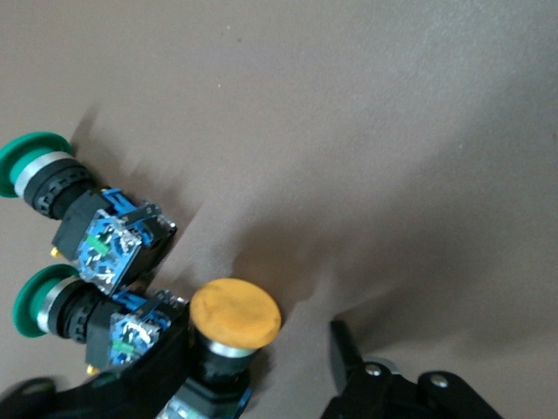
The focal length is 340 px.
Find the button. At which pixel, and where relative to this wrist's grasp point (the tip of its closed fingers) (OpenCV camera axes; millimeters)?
[235, 316], offset (-7, -19, -32)

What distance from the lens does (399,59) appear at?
12.2cm

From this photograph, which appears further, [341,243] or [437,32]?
[341,243]

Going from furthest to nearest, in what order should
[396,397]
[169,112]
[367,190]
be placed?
[169,112]
[367,190]
[396,397]

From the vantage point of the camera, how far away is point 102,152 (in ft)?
0.556

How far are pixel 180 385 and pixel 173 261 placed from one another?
0.056m

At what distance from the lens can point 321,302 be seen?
0.148 m

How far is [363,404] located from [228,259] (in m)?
0.089

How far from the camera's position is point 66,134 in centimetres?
17.5

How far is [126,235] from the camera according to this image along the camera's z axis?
0.464 ft

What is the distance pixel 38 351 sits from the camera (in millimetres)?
212

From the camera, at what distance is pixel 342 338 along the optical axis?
0.439 ft

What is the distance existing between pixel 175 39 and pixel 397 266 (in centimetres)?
13.5

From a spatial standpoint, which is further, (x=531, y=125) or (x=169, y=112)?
(x=169, y=112)

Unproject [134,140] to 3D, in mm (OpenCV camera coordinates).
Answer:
(-71, -34, 162)

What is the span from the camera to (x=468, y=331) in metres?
0.131

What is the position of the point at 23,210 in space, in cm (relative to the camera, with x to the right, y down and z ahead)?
(-14.9, 0.0, 19.4)

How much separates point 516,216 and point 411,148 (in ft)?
0.144
